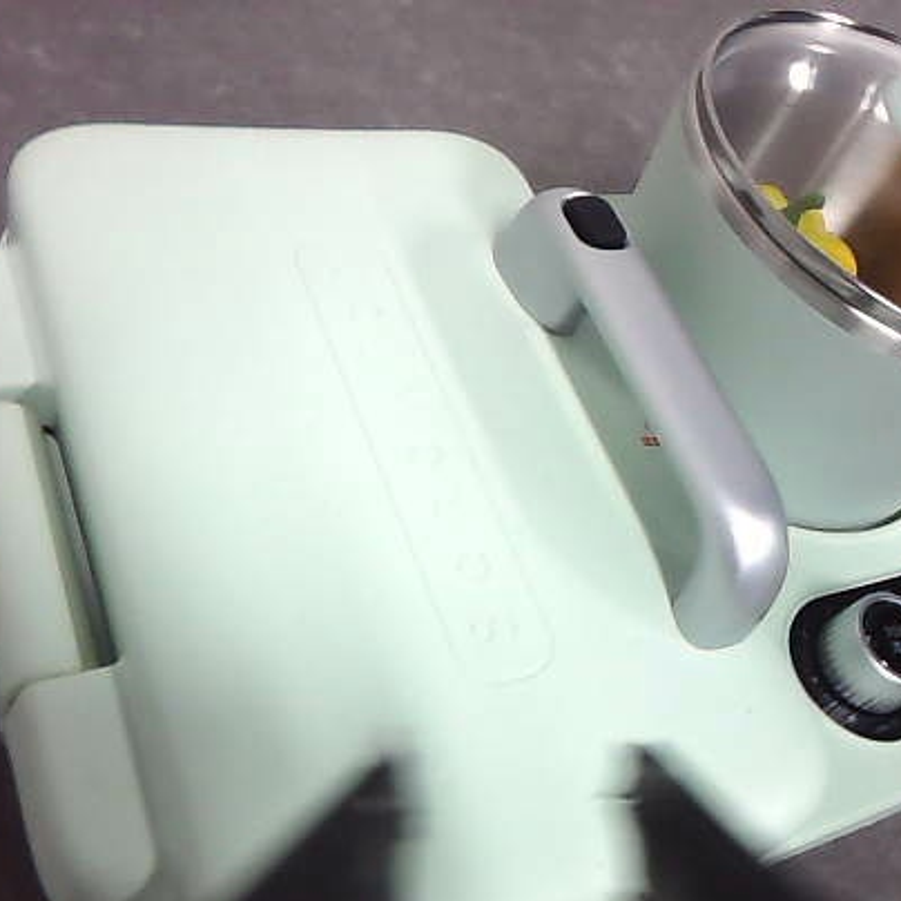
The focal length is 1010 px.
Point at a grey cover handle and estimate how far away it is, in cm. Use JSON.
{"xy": [569, 262], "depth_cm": 28.3}
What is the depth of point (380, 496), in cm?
25.9
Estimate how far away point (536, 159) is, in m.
0.51
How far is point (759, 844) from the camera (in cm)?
9.3
